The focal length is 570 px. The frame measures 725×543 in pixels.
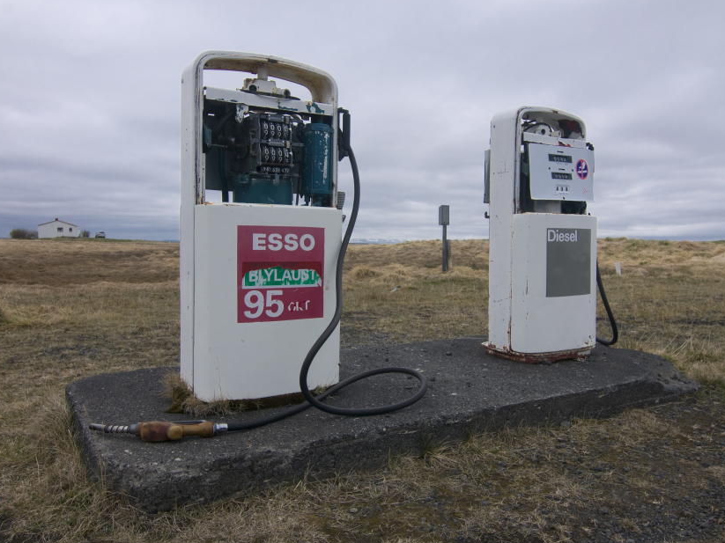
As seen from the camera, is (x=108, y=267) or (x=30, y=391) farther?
(x=108, y=267)

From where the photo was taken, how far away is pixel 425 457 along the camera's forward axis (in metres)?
3.14

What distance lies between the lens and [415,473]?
299 cm

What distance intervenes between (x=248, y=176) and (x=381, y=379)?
5.50ft

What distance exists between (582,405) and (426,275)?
13.6 metres

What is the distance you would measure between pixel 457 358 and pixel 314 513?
7.89ft

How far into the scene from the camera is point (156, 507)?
2.52 m

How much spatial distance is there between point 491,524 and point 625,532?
59 centimetres

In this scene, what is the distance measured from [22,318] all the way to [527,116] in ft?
23.6

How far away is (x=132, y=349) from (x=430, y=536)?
16.2 feet

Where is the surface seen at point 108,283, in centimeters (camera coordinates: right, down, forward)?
(-716, 35, 1648)

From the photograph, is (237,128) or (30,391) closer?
(237,128)

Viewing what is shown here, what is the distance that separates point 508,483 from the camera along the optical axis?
2.92 metres

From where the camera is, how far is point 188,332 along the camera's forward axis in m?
3.37

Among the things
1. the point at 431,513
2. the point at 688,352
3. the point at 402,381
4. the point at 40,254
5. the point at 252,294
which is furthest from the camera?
the point at 40,254

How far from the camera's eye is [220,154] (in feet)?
11.6

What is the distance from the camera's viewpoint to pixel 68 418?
346 centimetres

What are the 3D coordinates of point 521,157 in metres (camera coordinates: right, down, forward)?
(1.28, -0.92, 4.54)

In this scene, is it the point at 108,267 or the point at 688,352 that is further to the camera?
the point at 108,267

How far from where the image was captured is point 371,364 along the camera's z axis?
4545 millimetres

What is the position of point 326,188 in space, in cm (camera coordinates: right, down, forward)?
(-22, -52, 359)

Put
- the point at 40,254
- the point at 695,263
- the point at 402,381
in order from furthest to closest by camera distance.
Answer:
the point at 40,254 → the point at 695,263 → the point at 402,381

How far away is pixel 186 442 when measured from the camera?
2852 millimetres
